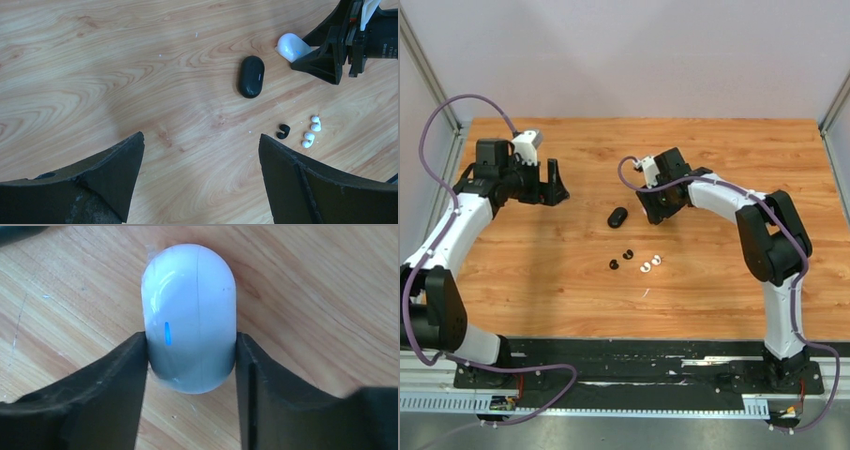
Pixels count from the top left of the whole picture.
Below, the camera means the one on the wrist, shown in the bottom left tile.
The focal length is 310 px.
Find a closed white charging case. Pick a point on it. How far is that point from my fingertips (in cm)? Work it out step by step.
Where the fingertips would meet: at (187, 340), depth ≈ 14.9 cm
Closed white charging case: at (189, 313), depth ≈ 12.2 cm
Ahead = object depth − fingertip depth = 12.2 − 14.9 = -2.7 cm
Right of the fingertips ≈ 0.2 cm
Down from the fingertips ≈ -1.4 cm
Total distance = √(ahead² + right² + down²) = √((-2.7)² + 0.2² + (-1.4)²) = 3.0 cm
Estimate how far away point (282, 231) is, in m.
0.134
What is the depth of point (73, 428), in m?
0.065
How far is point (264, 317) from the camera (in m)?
0.147
